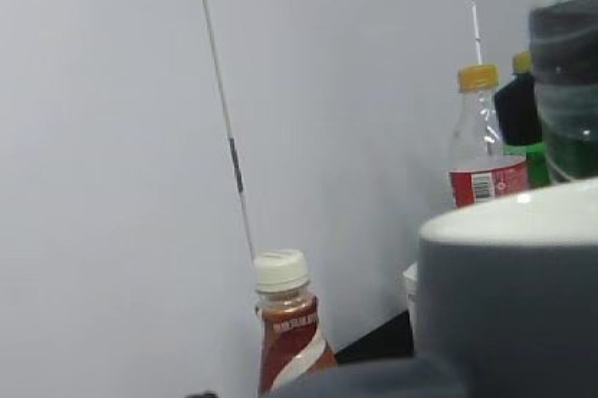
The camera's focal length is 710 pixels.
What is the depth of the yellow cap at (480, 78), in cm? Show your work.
True span ≈ 3.2 cm
Edge pixels: (459, 78), (498, 78)
Span in pixels = 498 − 459 = 39 px
Depth = focal length × true span / span in pixels = 710 × 3.2 / 39 = 58.3 cm
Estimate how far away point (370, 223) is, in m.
0.709
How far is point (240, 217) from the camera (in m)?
0.594
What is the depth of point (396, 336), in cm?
70.0
